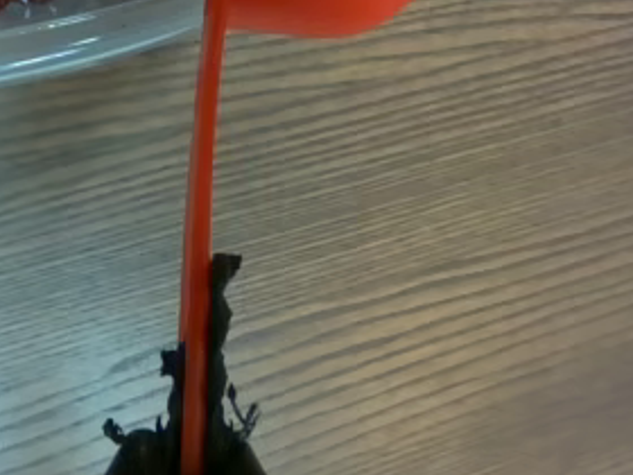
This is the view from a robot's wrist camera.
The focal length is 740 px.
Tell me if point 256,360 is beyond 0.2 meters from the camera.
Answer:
yes
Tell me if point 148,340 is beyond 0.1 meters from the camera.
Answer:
yes
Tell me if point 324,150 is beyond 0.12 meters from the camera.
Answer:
yes
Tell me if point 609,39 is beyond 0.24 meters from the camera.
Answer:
yes
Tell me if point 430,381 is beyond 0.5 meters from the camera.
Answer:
no
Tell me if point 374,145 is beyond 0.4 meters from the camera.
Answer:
no
